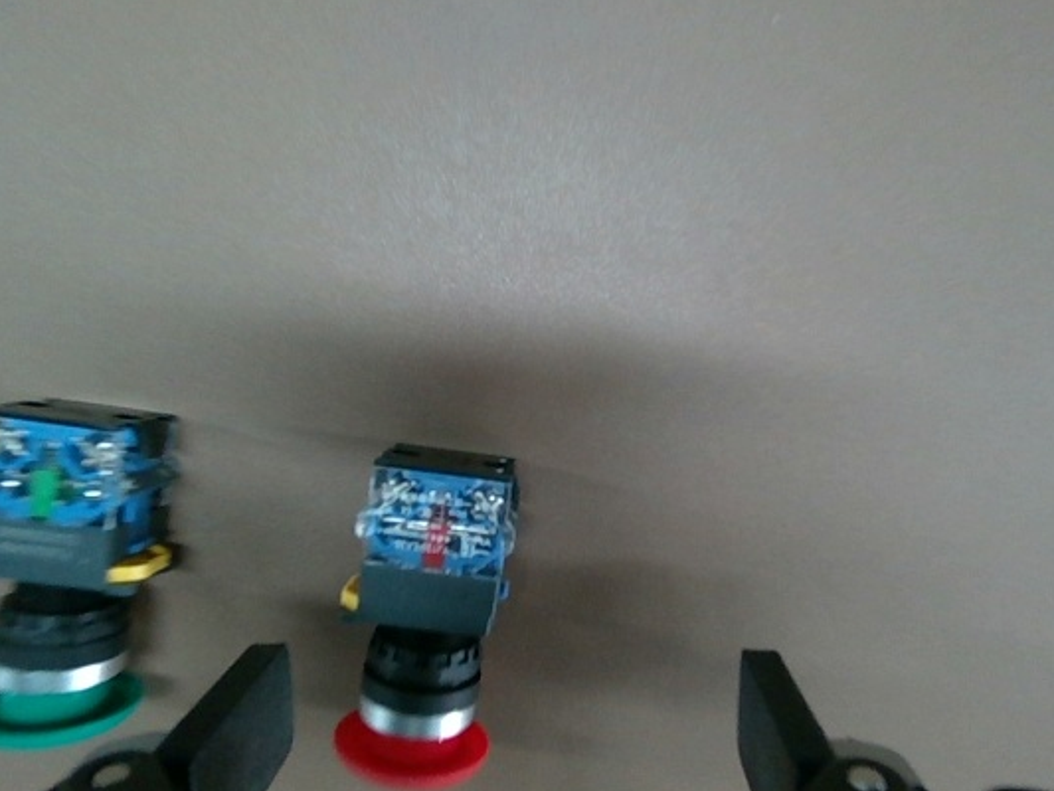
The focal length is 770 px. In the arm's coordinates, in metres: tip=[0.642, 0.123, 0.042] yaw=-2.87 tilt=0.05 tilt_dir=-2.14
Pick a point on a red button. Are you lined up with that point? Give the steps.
Red button: pixel (432, 606)
Where the gripper would land: (525, 597)
Offset right in the image ≈ -0.021 m
Offset up in the image ≈ 0.009 m
Image right, in the arm's axes = (cos(yaw), sin(yaw)) = (cos(-2.87), sin(-2.87)) = (-0.963, -0.268)
Image up, in the arm's axes = (-sin(yaw), cos(yaw)) = (0.268, -0.963)
Move = offset right * image right + offset up * image up = -0.021 * (-0.963, -0.268) + 0.009 * (0.268, -0.963) = (0.023, -0.003) m
Target = tip + move = (0.642, 0.123) + (0.023, -0.003) = (0.665, 0.120) m
Length of the move = sqrt(0.023^2 + (-0.003)^2) = 0.023 m
Lined up (within 0.02 m)? 0.023 >= 0.02, so no
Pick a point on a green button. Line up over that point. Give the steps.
Green button: pixel (56, 584)
Where the gripper would land: (525, 597)
Offset right in the image ≈ -0.105 m
Offset up in the image ≈ 0.017 m
Image right, in the arm's axes = (cos(yaw), sin(yaw)) = (cos(-2.87), sin(-2.87)) = (-0.963, -0.268)
Image up, in the arm's axes = (-sin(yaw), cos(yaw)) = (0.268, -0.963)
Move = offset right * image right + offset up * image up = -0.105 * (-0.963, -0.268) + 0.017 * (0.268, -0.963) = (0.106, 0.012) m
Target = tip + move = (0.642, 0.123) + (0.106, 0.012) = (0.748, 0.135) m
Length of the move = sqrt(0.106^2 + 0.012^2) = 0.107 m
Already lined up (within 0.02 m)? 0.107 >= 0.02, so no
